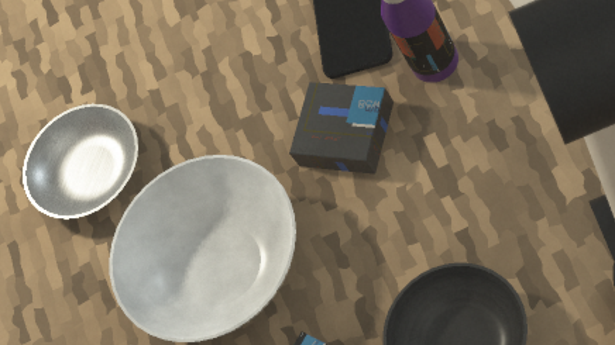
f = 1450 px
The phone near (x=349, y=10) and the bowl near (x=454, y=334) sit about 0.36 meters from each other.
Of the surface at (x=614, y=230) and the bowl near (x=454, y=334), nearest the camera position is the surface at (x=614, y=230).
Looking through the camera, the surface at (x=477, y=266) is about 1.23 meters away.
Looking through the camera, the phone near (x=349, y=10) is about 1.42 meters away.
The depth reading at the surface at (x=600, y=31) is 0.72 meters.
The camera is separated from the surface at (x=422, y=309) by 1.26 meters.
